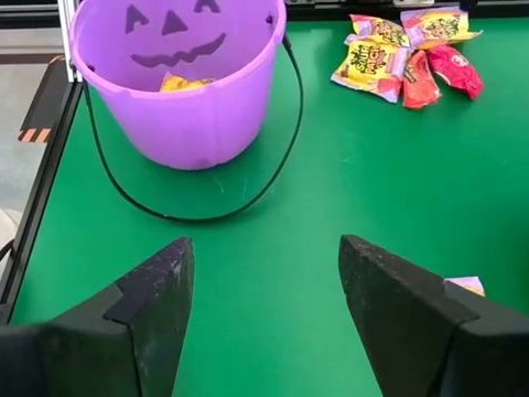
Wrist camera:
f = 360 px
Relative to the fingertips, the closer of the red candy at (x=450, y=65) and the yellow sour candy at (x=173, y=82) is the yellow sour candy.
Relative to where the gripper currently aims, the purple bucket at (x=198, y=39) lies 4.5cm left and 7.9cm up.
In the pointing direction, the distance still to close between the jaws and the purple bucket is 33.1cm.
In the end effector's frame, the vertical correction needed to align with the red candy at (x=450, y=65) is 5.3cm up.
